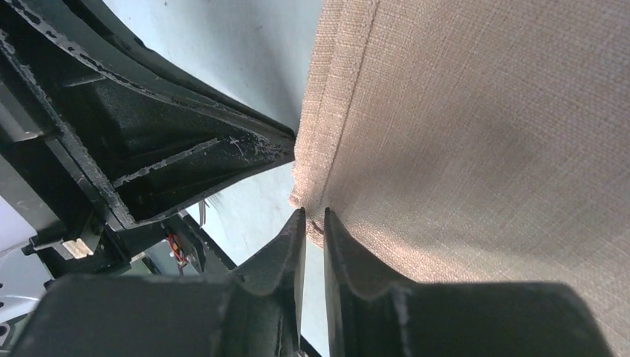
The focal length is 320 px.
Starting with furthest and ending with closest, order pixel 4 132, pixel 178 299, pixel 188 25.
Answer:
pixel 188 25 → pixel 4 132 → pixel 178 299

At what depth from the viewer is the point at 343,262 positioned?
85 mm

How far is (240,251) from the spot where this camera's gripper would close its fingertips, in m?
0.185

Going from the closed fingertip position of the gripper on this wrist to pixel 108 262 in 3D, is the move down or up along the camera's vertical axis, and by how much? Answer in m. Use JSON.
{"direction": "down", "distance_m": 0.086}

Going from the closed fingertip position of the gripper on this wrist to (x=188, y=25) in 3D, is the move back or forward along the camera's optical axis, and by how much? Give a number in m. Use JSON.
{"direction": "forward", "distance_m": 0.038}

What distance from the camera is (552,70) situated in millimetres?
76

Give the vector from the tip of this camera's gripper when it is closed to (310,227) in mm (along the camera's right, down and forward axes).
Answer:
(-2, 9, 19)

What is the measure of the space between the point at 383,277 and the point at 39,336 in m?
0.062

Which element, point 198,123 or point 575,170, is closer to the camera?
point 575,170

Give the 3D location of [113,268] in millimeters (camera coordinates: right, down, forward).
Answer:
(-255, 112, 395)

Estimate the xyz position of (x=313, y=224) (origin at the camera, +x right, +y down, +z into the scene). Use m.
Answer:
(-0.002, 0.023, 0.165)

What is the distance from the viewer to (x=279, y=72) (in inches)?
5.91

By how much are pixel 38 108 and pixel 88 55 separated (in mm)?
24

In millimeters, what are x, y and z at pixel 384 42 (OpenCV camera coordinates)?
(21, -43, 102)

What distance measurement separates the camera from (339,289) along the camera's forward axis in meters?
0.066

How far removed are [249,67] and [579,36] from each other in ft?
0.445

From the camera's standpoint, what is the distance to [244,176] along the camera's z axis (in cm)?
15.3

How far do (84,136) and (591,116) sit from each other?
6.05 inches

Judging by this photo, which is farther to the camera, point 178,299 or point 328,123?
point 328,123

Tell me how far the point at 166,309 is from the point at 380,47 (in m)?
0.098

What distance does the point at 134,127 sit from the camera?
0.128m

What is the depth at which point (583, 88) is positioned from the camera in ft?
0.242

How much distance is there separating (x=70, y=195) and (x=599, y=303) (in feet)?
0.595

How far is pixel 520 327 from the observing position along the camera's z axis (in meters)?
0.030

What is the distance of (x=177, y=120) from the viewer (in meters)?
0.130

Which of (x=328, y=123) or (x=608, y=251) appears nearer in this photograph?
(x=608, y=251)

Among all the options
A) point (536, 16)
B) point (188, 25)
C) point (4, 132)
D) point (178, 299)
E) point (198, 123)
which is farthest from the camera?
point (188, 25)
